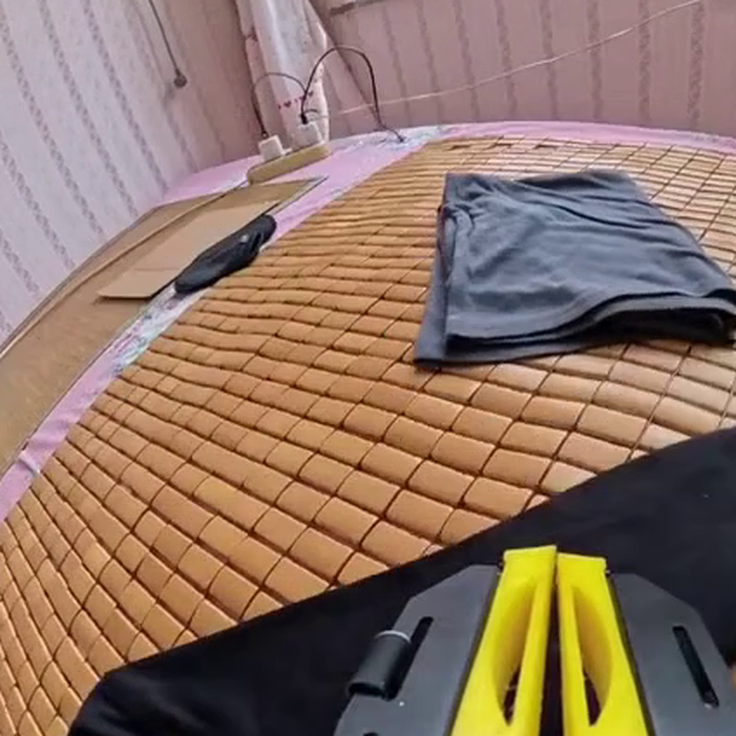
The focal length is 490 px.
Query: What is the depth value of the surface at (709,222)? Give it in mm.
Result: Approximately 490 millimeters.
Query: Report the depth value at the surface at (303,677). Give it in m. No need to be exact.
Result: I'd say 0.25 meters.
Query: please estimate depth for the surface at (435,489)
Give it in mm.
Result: Roughly 325 millimeters from the viewpoint.
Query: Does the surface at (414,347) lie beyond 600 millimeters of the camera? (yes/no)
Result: No.
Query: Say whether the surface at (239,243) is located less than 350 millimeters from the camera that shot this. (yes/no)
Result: No.
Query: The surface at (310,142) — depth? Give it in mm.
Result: 1300 millimeters.
